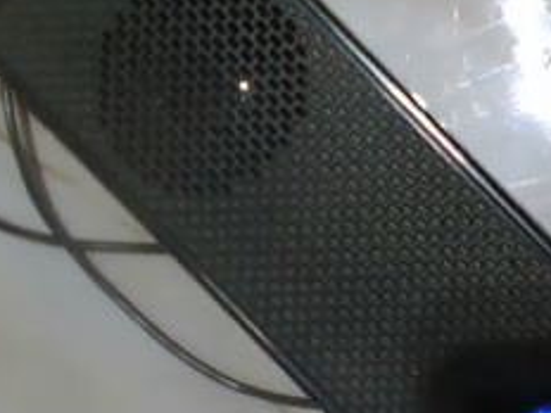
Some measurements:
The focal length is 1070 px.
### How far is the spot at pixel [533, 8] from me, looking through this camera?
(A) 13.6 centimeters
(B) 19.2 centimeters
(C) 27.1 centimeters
C

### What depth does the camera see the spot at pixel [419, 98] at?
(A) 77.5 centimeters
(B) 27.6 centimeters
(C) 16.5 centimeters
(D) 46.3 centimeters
B

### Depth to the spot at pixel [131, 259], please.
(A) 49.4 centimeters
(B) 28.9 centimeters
B

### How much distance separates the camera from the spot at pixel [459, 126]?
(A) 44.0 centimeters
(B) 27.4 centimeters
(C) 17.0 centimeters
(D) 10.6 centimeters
B

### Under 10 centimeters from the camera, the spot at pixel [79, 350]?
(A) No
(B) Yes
A

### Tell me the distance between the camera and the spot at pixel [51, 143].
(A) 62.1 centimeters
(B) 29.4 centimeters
B

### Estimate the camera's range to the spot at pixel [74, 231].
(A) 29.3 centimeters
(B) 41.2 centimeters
A

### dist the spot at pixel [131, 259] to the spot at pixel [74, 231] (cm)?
1.7 centimeters.

